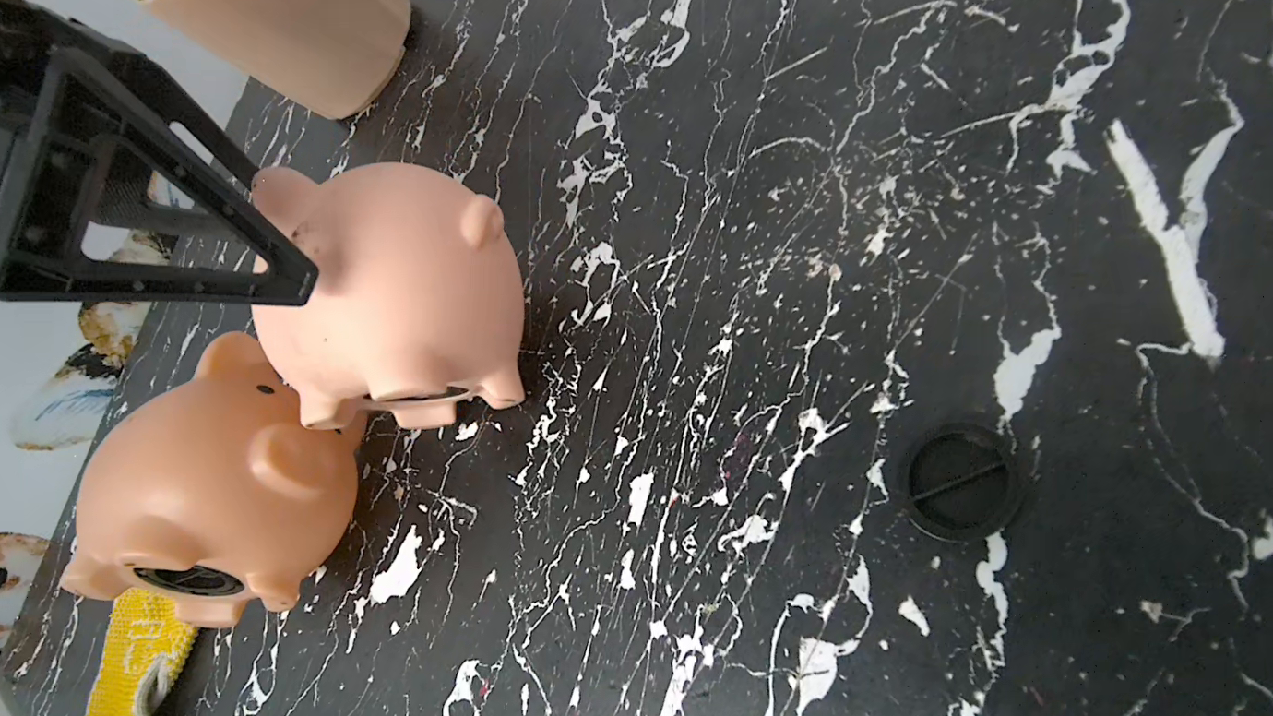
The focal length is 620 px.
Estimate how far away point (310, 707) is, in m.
0.319
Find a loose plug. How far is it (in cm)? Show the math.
Location: (956, 483)
Edge pixels: (962, 423), (962, 542)
Apparent span = 542 − 423 = 119 px
Physical span ≈ 3.5 cm
Distance from the camera = focal length × physical span / apparent span = 620 × 3.5 / 119 = 18.2 cm
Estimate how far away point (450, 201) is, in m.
0.246
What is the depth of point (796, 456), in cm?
22.6
